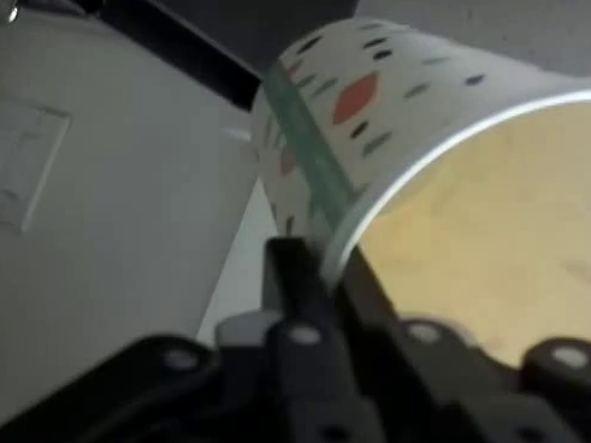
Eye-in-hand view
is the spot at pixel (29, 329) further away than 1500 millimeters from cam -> no
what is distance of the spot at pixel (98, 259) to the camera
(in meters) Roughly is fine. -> 0.73 meters
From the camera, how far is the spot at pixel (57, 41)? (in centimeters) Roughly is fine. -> 83 centimeters
